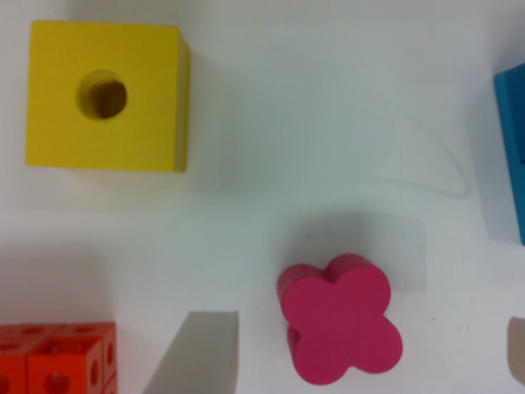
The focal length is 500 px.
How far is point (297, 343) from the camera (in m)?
0.180
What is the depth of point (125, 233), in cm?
20.2
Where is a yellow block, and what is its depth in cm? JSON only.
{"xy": [109, 102], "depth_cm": 19.4}
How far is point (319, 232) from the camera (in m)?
0.204
